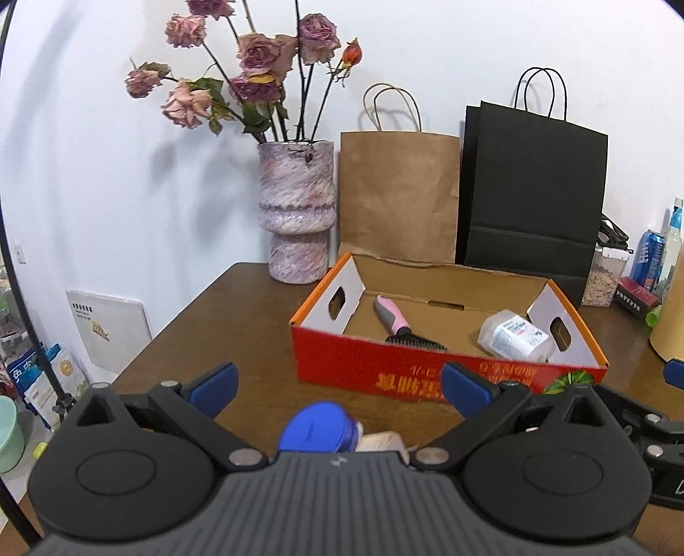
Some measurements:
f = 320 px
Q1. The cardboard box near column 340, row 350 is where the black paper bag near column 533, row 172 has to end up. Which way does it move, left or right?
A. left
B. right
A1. A

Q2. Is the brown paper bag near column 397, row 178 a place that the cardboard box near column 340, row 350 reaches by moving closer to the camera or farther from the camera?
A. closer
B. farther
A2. B

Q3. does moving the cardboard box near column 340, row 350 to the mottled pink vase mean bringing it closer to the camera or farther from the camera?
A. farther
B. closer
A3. A

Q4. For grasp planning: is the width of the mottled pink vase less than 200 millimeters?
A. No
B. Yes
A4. B

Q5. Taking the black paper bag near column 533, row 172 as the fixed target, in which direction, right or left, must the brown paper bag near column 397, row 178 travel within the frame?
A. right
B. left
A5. A

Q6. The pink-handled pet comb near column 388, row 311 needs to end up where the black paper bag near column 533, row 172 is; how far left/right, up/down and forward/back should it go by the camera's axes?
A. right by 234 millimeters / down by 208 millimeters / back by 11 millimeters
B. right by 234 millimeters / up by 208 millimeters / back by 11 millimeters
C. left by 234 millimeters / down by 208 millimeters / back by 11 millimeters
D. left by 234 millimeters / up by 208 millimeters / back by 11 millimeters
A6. B

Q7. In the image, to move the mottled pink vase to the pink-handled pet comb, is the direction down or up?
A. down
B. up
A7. A

